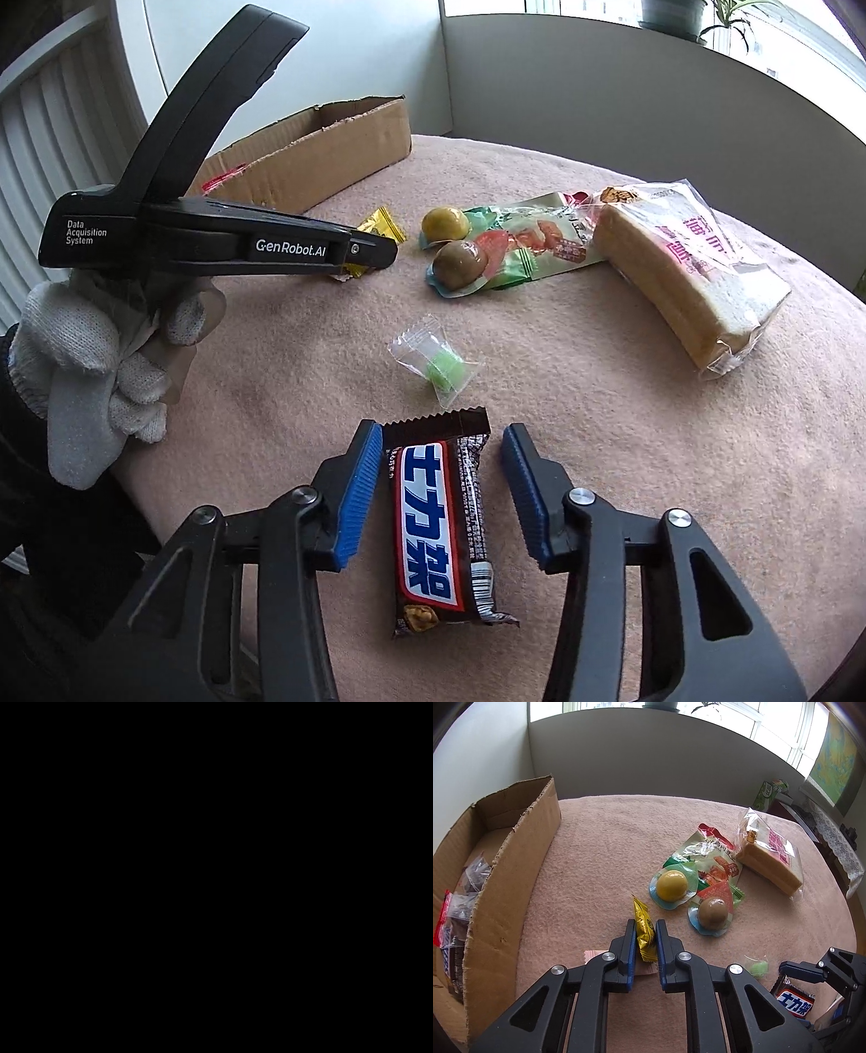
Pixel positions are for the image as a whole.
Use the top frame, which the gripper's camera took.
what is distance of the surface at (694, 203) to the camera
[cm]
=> 14.5 centimeters.
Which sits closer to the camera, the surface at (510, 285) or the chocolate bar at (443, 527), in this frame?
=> The chocolate bar at (443, 527) is nearer.
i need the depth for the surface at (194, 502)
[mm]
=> Maybe 113 millimeters.
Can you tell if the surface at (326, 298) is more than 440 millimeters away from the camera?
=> No
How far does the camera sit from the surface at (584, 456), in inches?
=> Estimated at 4.5 inches.
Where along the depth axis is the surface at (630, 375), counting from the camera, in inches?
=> I'd say 5.2 inches.
